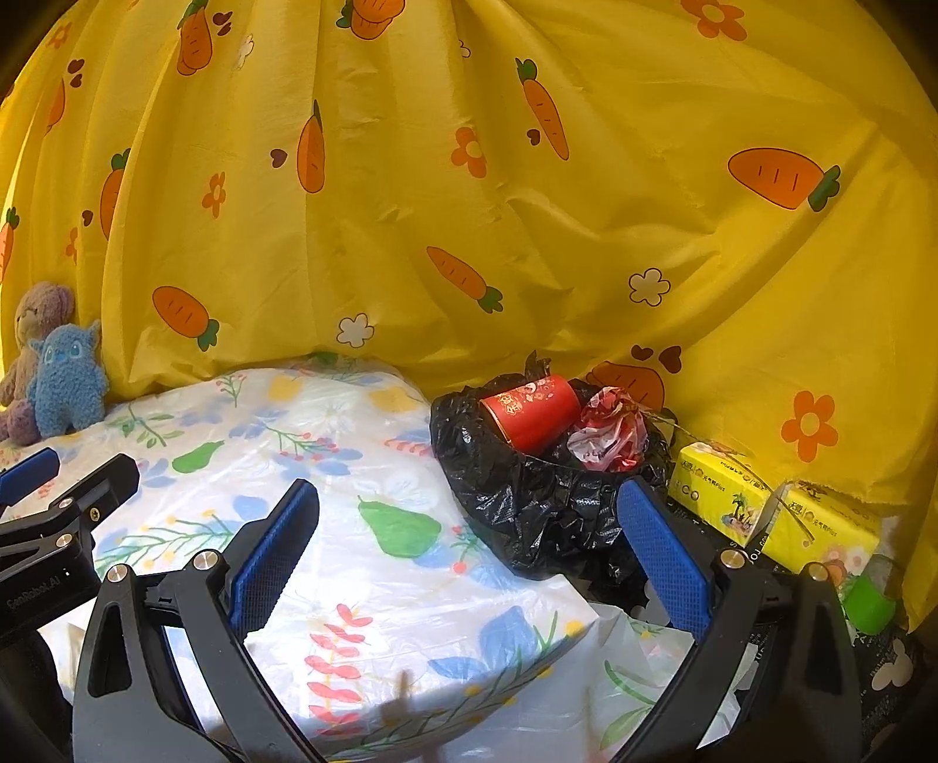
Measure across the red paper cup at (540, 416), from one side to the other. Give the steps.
True span ~ 6.1 cm
Edges: (521, 387), (555, 439)
Span in the image = sqrt((555 - 521)**2 + (439 - 387)**2) = 62 px
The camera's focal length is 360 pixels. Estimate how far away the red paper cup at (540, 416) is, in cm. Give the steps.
Depth = focal length * true span / span in the image = 360 * 6.1 / 62 = 35.4 cm
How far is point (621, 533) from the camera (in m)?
0.270
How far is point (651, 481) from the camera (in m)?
0.306
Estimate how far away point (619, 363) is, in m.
0.553
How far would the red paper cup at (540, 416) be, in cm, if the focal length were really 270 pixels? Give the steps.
Depth = focal length * true span / span in the image = 270 * 6.1 / 62 = 26.6 cm
